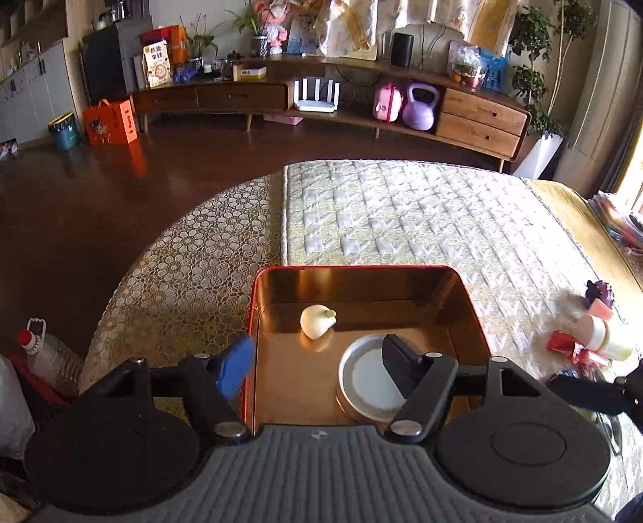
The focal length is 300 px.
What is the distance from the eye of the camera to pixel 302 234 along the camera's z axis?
368mm

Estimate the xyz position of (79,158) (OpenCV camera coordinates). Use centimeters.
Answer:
(-178.0, -82.2, 160.5)

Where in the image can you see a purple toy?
(599,290)

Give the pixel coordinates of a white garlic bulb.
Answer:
[316, 321]

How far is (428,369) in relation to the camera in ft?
0.313

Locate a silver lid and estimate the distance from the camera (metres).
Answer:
(368, 378), 0.222 metres

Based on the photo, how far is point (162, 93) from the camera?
152.1 cm

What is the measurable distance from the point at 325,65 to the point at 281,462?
1.749 meters

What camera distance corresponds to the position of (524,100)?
4.174 ft

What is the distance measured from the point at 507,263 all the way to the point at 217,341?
37.5 cm

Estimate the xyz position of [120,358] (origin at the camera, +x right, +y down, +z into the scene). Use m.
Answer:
(-0.199, 0.090, 0.246)

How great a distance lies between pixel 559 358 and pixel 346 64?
162.2cm

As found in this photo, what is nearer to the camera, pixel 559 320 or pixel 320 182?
pixel 559 320

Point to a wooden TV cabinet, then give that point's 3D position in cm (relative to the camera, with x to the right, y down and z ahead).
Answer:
(321, 96), at (2.0, -102.7, 159.3)

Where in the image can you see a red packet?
(562, 342)

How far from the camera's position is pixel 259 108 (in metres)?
1.554

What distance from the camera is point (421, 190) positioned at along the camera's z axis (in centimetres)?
45.6

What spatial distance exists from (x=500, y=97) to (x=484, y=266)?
157.1cm

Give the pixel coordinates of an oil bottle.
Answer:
[48, 357]

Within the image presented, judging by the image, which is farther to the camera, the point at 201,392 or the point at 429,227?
the point at 429,227

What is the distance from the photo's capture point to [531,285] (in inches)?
13.09

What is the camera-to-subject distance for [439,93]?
1.317 meters

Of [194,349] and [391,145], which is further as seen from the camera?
[391,145]
